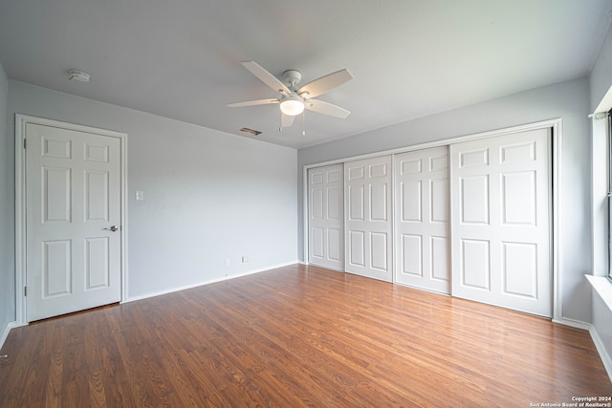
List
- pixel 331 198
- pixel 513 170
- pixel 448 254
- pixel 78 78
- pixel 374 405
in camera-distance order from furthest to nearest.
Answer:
1. pixel 331 198
2. pixel 448 254
3. pixel 513 170
4. pixel 78 78
5. pixel 374 405

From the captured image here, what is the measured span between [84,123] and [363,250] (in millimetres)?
4349

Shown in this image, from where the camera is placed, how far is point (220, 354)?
6.73 ft

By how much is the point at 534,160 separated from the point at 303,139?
3.39 meters

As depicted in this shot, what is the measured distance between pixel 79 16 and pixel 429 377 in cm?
351

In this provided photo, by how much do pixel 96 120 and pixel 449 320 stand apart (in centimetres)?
474

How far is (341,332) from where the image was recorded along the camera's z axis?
241cm

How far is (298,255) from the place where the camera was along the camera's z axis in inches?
215

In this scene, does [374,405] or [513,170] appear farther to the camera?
[513,170]

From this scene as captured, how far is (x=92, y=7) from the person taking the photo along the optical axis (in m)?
1.59

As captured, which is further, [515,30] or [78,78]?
[78,78]

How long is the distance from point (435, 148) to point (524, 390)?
279 cm

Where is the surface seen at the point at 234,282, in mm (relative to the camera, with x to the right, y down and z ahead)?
(-1181, 1300, 4051)

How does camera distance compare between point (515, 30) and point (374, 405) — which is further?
point (515, 30)

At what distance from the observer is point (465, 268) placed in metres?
3.21

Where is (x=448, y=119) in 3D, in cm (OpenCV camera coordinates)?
(194, -115, 333)

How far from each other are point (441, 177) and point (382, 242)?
1.37 metres

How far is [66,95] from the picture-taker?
283 cm

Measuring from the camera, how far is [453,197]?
3.27 m

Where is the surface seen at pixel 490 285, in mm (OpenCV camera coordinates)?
(2272, 1003, 3016)

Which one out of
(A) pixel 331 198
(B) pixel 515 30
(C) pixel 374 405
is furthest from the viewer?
(A) pixel 331 198

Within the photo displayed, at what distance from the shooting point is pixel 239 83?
8.27 ft

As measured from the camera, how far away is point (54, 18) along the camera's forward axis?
1679 millimetres
